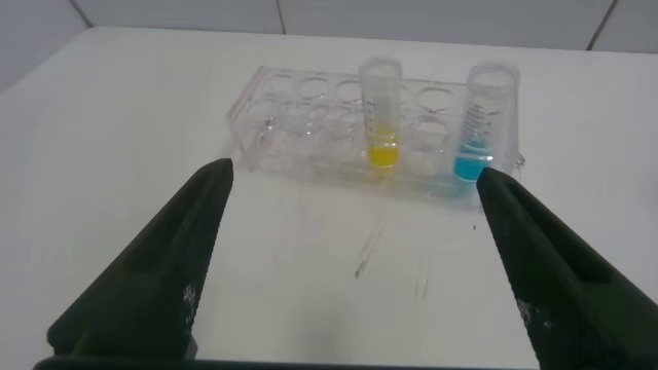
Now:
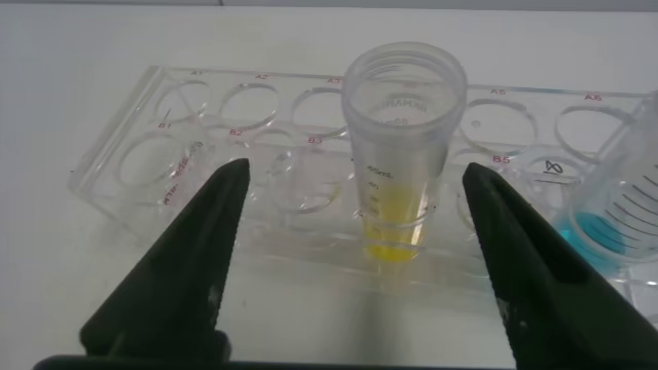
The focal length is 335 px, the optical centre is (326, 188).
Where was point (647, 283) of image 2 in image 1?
hidden
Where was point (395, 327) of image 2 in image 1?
[379, 211]
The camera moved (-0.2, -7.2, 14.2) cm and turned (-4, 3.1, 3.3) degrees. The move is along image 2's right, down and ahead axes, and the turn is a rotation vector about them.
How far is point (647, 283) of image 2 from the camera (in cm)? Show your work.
Match in image 1: hidden, so can't triangulate
Depth ≈ 16.5 cm
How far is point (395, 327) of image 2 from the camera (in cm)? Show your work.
Match in image 1: (379, 211)
Lens distortion: small
Corrected for the turn = (379, 211) rotated by (4, -3.1, -3.3) degrees = (361, 185)
Disparity in y = 185 − 327 = -142 px
Pixels from centre = 185 − 188 = -3 px
Depth = (focal length × move down − pixels from centre × move ahead) ÷ disparity = (335 × (-7.2) − (-3) × 14.2) ÷ (-142) = (-2412 − (-42.6)) ÷ (-142) = -2369.4 ÷ (-142) = 16.7 cm
